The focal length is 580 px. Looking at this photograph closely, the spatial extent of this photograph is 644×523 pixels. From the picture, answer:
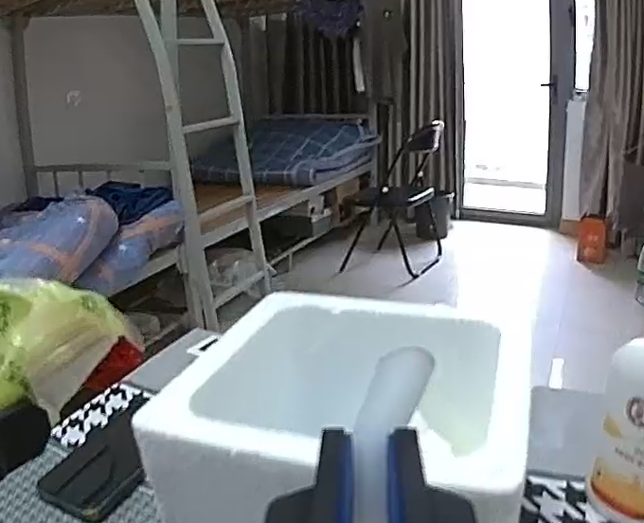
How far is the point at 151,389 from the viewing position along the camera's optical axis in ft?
1.943

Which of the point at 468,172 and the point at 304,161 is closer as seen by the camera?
the point at 304,161

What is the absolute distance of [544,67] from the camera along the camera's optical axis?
3.439 metres

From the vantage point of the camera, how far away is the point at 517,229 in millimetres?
3635

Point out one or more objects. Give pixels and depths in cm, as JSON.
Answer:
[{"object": "foam box", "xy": [339, 400], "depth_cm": 38.0}, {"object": "green packet", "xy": [17, 352], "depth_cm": 15.8}, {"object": "phone", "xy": [93, 471], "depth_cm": 44.9}]

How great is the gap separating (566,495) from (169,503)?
0.311 metres

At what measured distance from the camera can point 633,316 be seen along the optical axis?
2.337 meters

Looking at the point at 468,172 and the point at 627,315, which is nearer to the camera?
the point at 627,315

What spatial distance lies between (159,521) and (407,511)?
0.383 meters

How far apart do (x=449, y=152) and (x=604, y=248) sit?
1240 millimetres

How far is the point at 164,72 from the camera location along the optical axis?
1.759m

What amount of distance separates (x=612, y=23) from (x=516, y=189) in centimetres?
130.7

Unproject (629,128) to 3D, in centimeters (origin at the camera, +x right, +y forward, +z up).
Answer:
(181.5, 306.6, 82.3)

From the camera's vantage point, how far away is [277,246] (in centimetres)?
315.2

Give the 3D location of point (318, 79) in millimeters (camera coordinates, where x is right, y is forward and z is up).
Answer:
(-36, 3960, 1283)

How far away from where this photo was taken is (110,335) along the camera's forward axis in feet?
0.591

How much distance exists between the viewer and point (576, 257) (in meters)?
3.099

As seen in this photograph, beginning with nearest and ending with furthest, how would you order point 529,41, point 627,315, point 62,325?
point 62,325 < point 627,315 < point 529,41
